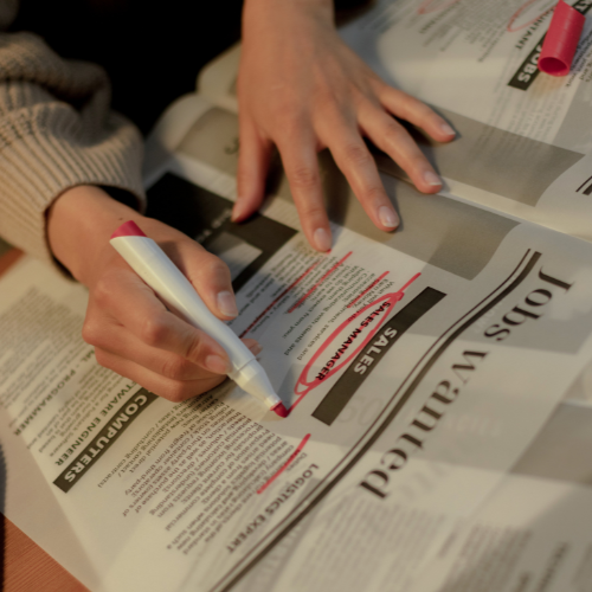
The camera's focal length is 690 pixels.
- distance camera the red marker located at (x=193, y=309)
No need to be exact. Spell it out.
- Thirty-one centimetres.
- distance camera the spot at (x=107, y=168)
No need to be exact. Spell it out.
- Forty-one centimetres.
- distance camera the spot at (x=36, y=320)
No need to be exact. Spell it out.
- Forty centimetres.
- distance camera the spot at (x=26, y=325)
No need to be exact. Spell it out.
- Forty centimetres.
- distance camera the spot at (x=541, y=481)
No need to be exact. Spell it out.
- Twenty-seven centimetres.
